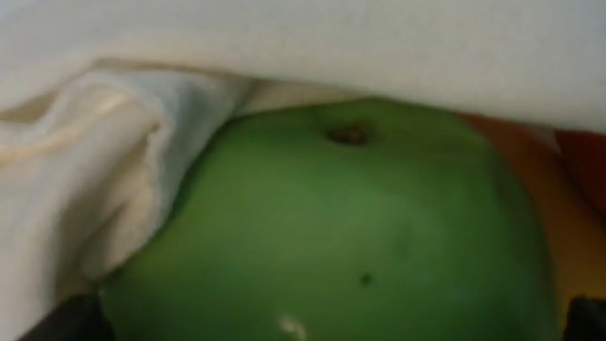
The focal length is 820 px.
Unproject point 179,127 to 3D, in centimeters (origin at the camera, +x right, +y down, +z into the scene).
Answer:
(-1.6, -0.6, 10.8)

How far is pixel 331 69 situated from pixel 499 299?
0.038 metres

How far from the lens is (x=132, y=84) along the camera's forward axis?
0.352 feet

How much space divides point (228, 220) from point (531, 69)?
0.153ft

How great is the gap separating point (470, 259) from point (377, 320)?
15 millimetres

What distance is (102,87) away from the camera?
0.356 feet

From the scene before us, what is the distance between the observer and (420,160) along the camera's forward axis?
4.42 inches

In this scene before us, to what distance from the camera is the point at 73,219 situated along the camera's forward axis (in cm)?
10.9

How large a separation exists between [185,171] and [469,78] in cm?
4.1

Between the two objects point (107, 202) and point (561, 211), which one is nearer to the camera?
point (107, 202)

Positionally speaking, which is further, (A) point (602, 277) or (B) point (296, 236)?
(A) point (602, 277)

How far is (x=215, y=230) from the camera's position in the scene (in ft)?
0.354

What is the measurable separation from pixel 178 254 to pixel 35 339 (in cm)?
2.0

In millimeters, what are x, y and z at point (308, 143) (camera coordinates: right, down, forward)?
(1, -4, 114)

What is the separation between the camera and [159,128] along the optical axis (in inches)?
4.23

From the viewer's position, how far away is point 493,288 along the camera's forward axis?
0.346 ft

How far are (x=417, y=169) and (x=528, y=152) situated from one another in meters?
0.066

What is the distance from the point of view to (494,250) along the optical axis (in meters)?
0.108

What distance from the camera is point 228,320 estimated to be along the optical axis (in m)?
0.103

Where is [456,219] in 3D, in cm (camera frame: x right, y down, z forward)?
(2.0, 0.6, 10.7)

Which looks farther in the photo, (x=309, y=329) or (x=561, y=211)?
(x=561, y=211)
